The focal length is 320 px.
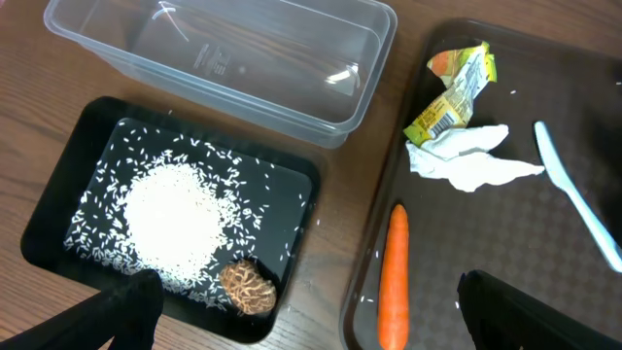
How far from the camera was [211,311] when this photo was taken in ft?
1.08

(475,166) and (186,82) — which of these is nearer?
(186,82)

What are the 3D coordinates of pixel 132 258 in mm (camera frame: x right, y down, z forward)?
(-198, 90, 342)

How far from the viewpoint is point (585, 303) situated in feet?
1.05

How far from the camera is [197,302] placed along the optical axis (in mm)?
331

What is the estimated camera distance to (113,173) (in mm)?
362

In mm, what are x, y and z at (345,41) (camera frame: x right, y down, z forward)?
(35, -149, 349)

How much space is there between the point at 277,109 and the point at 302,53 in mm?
144

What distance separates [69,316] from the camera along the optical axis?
0.211 ft

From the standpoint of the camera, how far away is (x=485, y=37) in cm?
38.0

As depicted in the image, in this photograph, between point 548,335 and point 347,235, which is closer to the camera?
point 548,335

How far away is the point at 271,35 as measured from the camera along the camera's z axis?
1.283ft

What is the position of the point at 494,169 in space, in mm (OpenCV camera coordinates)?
(177, -6, 308)

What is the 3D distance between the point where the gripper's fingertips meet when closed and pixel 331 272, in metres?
0.25

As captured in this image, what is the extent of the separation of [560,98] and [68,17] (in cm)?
53.9

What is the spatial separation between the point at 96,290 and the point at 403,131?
0.36 m

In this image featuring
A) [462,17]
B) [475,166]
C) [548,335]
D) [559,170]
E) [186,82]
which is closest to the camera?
[548,335]

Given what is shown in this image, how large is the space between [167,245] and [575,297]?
1.418 ft

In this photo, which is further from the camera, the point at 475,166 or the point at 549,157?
the point at 549,157

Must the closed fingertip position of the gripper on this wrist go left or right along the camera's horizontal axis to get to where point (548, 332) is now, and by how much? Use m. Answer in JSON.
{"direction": "right", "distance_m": 0.048}

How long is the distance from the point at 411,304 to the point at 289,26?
13.51 inches

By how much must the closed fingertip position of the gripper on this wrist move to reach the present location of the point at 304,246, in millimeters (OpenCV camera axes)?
(-9, 43, 248)

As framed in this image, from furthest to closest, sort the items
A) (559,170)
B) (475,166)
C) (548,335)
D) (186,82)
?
(559,170) → (475,166) → (186,82) → (548,335)

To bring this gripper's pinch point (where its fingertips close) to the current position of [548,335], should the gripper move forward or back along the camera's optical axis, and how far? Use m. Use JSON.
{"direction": "back", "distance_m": 0.032}

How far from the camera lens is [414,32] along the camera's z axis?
389mm

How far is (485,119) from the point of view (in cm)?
36.1

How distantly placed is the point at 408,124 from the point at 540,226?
178 mm
